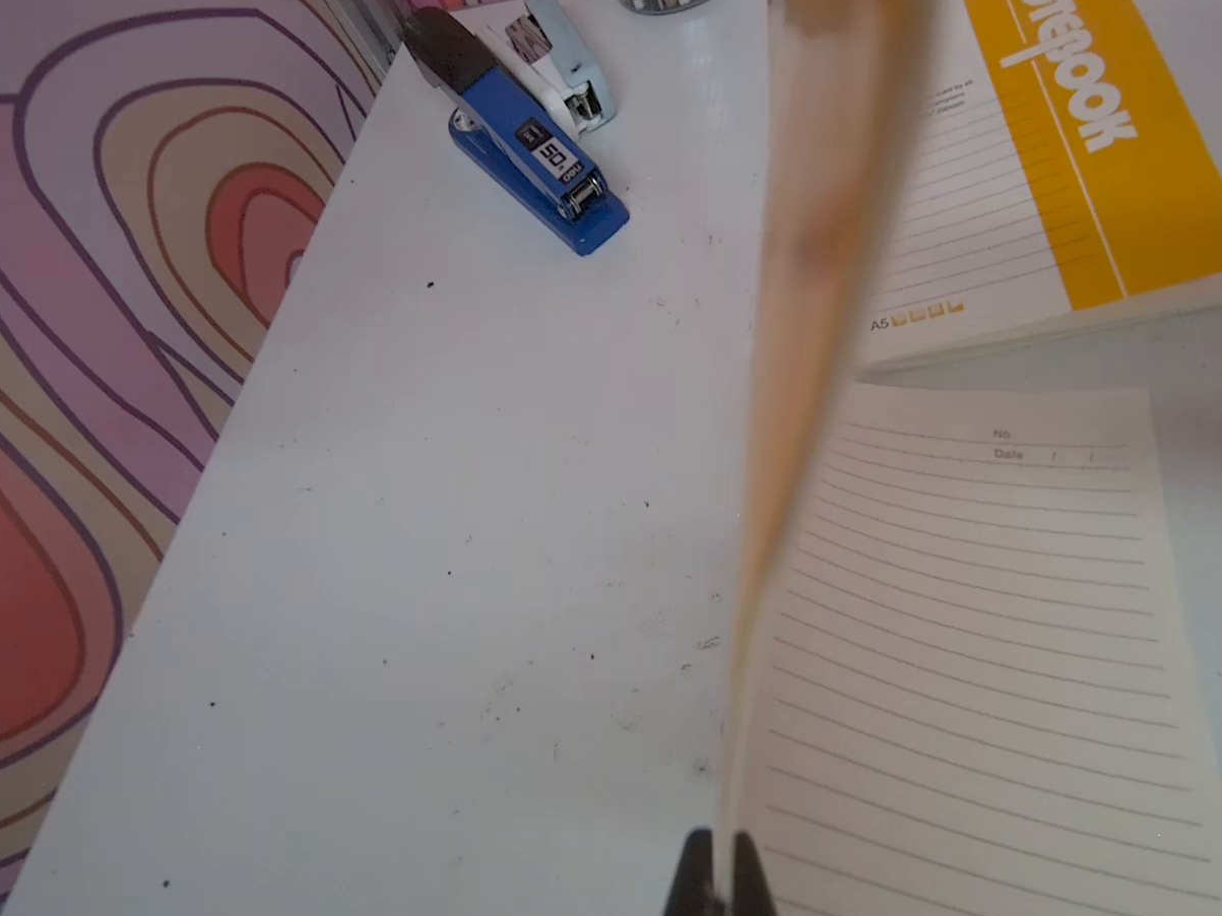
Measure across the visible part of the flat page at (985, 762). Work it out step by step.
Physical size: about 13.8 cm
Opposite edges: (738, 817), (1200, 716)
Apparent size = sqrt((1200 - 738)^2 + (817 - 716)^2) = 473 px
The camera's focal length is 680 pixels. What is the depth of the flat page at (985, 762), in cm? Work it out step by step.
Distance from the camera = focal length * physical size / apparent size = 680 * 13.8 / 473 = 19.8 cm
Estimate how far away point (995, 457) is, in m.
0.242
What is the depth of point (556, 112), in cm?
35.2
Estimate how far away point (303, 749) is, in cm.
26.0
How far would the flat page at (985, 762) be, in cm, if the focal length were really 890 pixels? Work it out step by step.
Distance from the camera = focal length * physical size / apparent size = 890 * 13.8 / 473 = 26.0 cm
